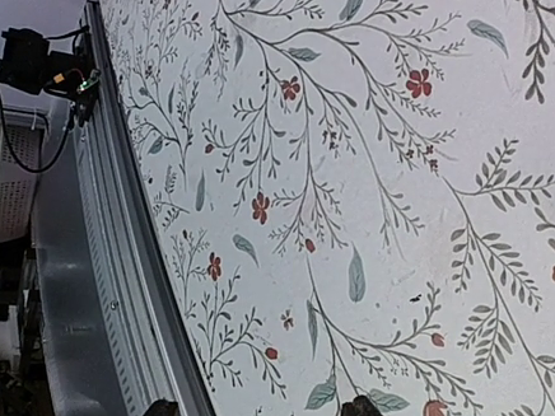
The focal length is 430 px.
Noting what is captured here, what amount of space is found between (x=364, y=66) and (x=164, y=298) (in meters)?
0.259

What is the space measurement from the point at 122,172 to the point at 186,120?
0.153 meters

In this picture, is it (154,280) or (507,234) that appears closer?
(507,234)

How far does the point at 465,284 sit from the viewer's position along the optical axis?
16.1cm

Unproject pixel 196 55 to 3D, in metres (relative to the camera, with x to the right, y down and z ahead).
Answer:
(-0.067, -0.128, 0.343)

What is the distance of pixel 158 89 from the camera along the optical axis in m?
0.396

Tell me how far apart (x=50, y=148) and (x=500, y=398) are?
89.5 centimetres

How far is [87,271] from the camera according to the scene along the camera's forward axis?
1.762 feet

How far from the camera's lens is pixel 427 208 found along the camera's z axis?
177 millimetres

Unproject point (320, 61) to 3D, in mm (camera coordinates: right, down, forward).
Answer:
(24, -81, 231)

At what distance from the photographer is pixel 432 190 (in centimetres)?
17.6

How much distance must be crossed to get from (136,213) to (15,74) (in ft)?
1.062

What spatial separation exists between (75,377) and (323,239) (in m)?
0.542

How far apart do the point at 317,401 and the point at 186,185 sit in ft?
0.639

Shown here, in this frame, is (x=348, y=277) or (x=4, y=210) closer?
(x=348, y=277)

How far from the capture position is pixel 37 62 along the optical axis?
1.782 ft

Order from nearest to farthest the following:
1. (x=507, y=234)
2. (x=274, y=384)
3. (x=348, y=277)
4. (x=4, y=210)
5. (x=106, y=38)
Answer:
(x=507, y=234) → (x=348, y=277) → (x=274, y=384) → (x=106, y=38) → (x=4, y=210)

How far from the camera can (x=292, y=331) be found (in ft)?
0.766

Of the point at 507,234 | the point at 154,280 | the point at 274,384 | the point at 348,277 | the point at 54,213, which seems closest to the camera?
the point at 507,234

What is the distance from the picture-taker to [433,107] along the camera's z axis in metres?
0.176

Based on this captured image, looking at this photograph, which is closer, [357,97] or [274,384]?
[357,97]

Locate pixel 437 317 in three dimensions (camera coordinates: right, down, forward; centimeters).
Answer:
(6.6, 4.5, 16.8)

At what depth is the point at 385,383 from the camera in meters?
0.184
